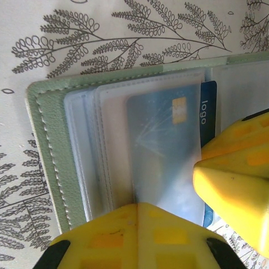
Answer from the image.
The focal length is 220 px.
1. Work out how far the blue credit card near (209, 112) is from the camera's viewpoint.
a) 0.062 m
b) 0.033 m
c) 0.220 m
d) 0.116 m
d
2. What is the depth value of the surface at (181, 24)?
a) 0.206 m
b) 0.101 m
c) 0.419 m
b
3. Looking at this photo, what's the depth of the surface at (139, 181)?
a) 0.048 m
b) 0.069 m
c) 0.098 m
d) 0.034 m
c
